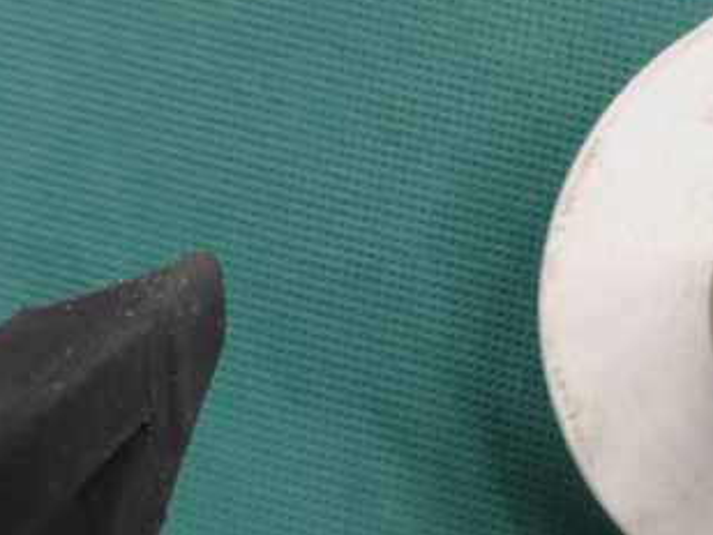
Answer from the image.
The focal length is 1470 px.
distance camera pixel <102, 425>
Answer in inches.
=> 4.6
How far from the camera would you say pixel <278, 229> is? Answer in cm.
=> 19.2
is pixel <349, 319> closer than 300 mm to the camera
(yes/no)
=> Yes
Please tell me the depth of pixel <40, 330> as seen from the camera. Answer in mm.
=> 119
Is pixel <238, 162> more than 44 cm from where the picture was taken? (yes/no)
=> No
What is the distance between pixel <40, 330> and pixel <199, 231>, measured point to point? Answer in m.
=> 0.075
